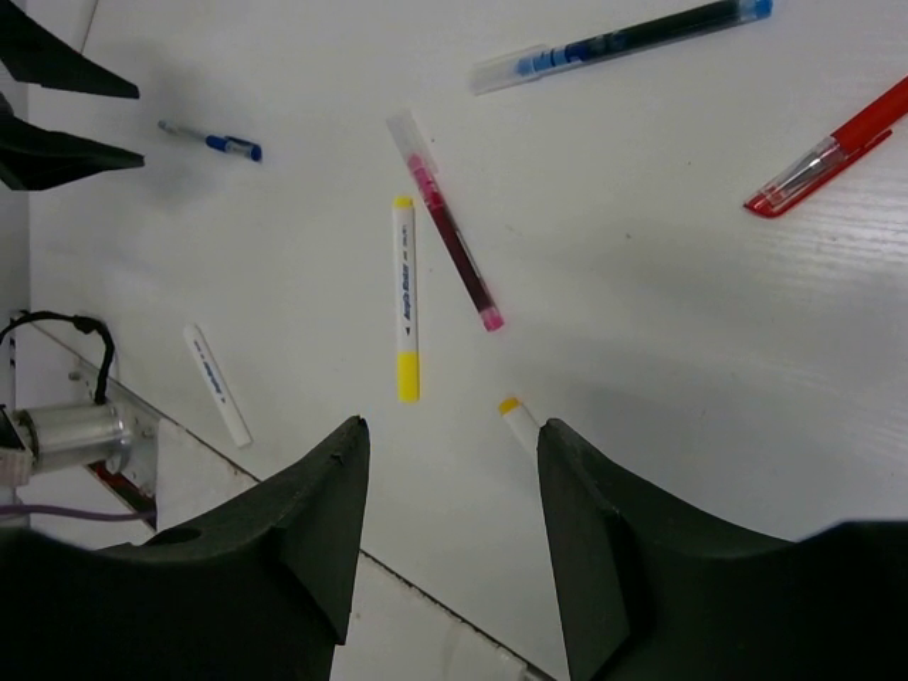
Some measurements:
**Figure out the distance from the fingertips to the pink pen at (402, 124).**
24.1cm

**Figure out the distance from the fingertips to the yellow-capped pen at (405, 219).**
20.7cm

**Figure out the distance from the fingertips to the red pen at (868, 128).**
18.5cm

**Figure out the distance from the fingertips to the blue pen at (229, 145).**
37.2cm

